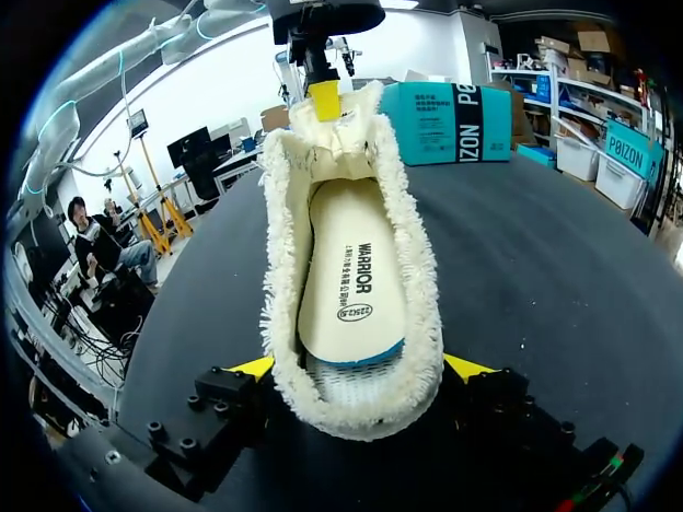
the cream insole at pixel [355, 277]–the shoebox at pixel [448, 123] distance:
34 centimetres
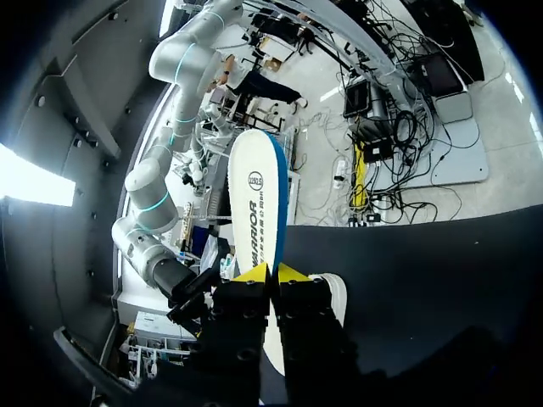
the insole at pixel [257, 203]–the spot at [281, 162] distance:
3 centimetres
